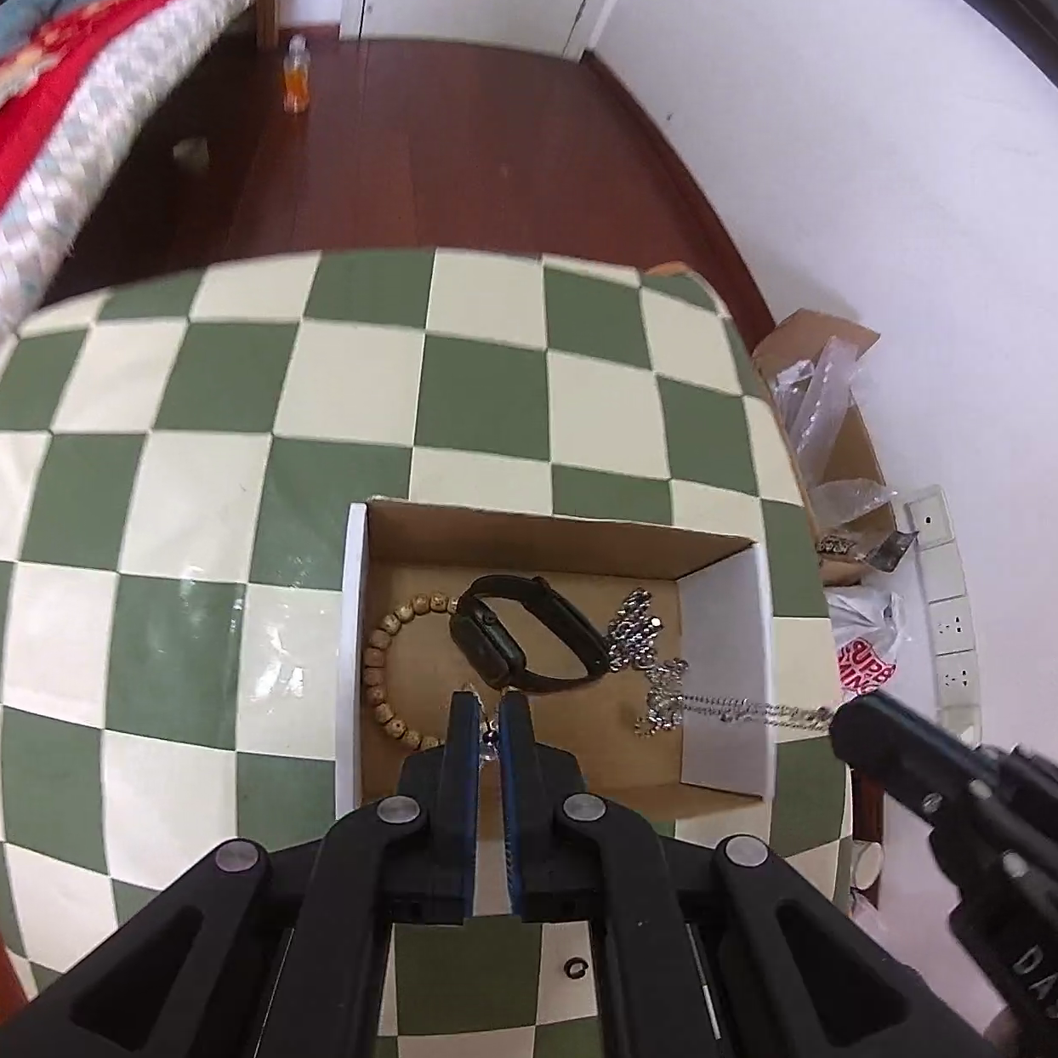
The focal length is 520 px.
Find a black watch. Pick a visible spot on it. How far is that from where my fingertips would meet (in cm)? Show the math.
Where the fingertips would meet: pixel (482, 705), depth ≈ 13.1 cm
Black watch: pixel (491, 651), depth ≈ 22.4 cm
Ahead = object depth − fingertip depth = 22.4 − 13.1 = 9.3 cm
Right of the fingertips ≈ 0.3 cm
Down from the fingertips ≈ 0.1 cm
Straight-line distance = √(ahead² + right² + down²) = √(9.3² + 0.3² + 0.1²) = 9.3 cm
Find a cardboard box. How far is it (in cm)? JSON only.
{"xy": [708, 581], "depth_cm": 25.7}
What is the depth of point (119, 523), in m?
0.229
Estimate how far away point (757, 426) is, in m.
0.336
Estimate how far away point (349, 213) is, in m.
0.865
